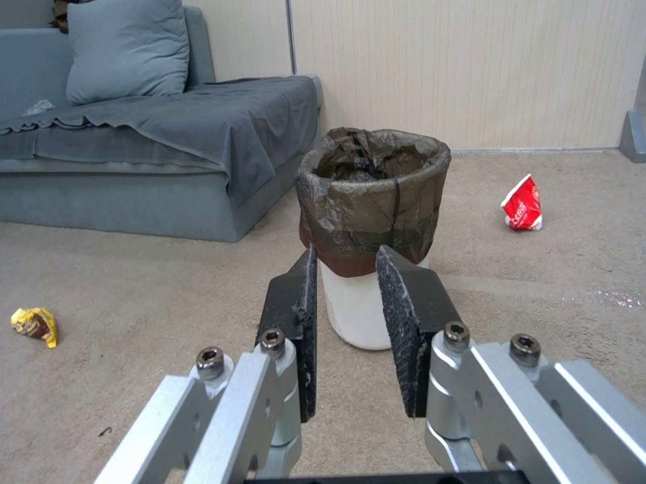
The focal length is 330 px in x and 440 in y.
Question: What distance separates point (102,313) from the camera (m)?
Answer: Roughly 0.728 m.

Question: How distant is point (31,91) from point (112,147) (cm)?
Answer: That's roughly 72.6 cm.

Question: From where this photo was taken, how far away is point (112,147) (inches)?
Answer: Maybe 40.2 in.

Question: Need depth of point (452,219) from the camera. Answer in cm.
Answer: I'd estimate 91.6 cm.

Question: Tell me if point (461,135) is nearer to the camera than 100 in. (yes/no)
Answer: yes

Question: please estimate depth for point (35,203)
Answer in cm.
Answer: Roughly 123.2 cm.

